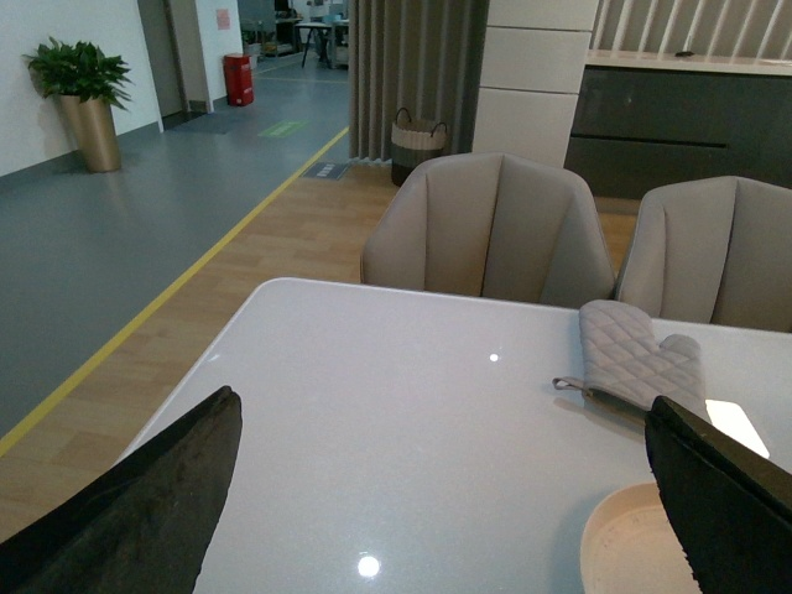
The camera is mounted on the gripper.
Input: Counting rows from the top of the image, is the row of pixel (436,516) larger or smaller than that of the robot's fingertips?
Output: The row number is larger for pixel (436,516).
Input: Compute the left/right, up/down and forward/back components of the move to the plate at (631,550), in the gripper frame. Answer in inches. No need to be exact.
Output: The gripper should go 8 inches right, 13 inches down and 7 inches forward.
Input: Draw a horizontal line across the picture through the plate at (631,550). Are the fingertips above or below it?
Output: In the picture, the fingertips are above the plate at (631,550).
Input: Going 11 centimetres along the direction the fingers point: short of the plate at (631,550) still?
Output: yes
